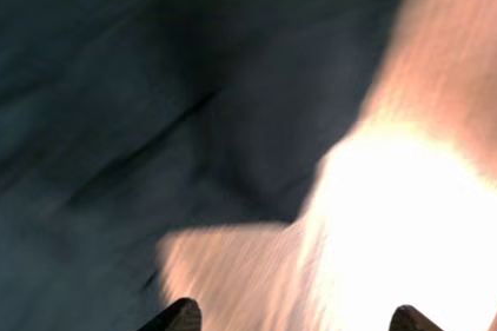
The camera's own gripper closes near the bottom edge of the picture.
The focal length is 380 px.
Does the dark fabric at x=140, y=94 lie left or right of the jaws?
Left.
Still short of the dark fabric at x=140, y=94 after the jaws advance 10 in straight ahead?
No.
